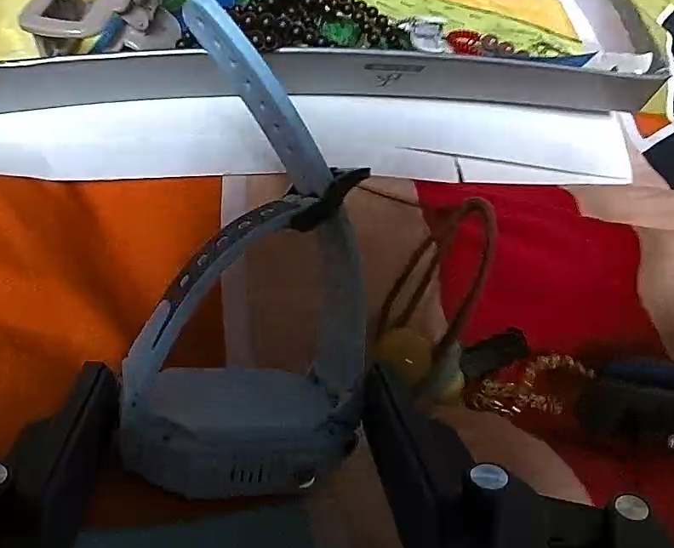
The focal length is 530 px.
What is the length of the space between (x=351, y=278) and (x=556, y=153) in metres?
0.178

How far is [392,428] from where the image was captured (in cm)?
9.9

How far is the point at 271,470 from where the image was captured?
10.5cm

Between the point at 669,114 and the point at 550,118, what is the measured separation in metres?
0.162

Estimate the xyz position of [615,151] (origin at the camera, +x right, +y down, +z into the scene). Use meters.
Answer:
(0.162, -0.065, 0.263)

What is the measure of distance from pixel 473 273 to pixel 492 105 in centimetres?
8.1

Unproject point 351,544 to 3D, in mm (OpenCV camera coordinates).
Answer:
(6, 64, 113)

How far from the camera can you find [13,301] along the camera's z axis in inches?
5.03

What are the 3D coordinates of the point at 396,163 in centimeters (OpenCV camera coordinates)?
(2.5, -4.4, 21.0)

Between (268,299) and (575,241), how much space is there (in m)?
0.145

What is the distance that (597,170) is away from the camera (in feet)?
0.835

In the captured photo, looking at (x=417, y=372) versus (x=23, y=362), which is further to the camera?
(x=417, y=372)

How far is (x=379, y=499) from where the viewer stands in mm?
121

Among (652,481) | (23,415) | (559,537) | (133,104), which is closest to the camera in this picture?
(559,537)

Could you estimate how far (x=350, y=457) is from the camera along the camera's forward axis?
0.411ft

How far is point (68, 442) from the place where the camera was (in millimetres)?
81

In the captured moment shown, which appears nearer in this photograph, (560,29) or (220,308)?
(220,308)

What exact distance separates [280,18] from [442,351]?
14.3cm

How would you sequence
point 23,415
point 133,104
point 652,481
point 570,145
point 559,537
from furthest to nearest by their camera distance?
point 570,145 > point 133,104 > point 652,481 > point 23,415 > point 559,537

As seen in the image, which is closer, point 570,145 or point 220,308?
point 220,308

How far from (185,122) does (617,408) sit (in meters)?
0.183

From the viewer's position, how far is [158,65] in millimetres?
160

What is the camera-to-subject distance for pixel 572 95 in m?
0.220
